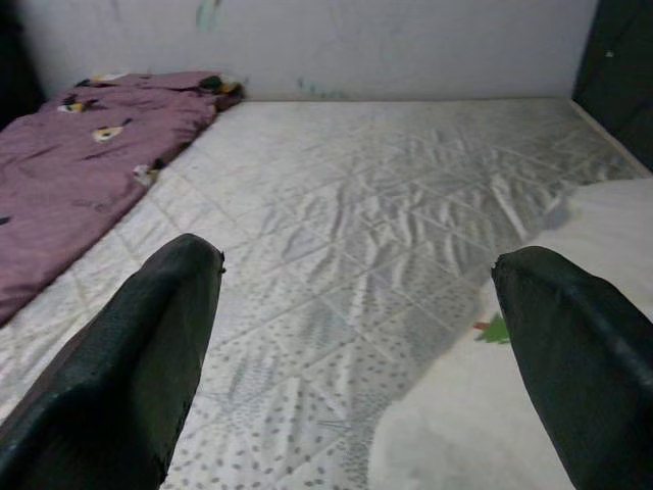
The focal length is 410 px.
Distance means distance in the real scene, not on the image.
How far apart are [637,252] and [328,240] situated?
0.463m

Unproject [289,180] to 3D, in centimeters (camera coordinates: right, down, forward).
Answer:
(-8.2, -14.1, 96.4)

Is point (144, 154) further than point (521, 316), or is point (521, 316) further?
point (144, 154)

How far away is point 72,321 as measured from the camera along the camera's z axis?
2.100 ft

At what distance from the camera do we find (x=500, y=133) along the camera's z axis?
3.620 ft

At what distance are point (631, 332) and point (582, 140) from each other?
1178mm

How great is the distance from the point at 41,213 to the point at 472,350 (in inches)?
35.03

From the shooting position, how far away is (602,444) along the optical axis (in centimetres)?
6.7

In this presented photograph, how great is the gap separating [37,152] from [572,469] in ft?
4.500

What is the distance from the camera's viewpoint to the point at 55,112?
136.9 centimetres

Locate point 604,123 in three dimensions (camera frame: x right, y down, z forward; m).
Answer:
(0.730, -0.308, 1.079)

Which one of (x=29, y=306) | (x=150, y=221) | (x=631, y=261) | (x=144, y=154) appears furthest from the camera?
(x=144, y=154)

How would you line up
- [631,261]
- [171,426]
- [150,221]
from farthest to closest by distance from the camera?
[150,221] → [631,261] → [171,426]

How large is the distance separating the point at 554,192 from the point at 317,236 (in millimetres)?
506

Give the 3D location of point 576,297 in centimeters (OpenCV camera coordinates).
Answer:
(4.5, 1.0, 7.4)

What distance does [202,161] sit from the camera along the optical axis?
42.44 inches

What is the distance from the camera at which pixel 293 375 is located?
20.94 inches

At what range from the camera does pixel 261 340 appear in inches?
22.86

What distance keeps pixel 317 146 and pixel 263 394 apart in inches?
29.42

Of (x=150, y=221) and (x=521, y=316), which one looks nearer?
(x=521, y=316)

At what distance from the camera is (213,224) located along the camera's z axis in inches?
32.84

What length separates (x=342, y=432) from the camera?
18.35 inches

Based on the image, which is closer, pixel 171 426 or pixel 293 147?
pixel 171 426
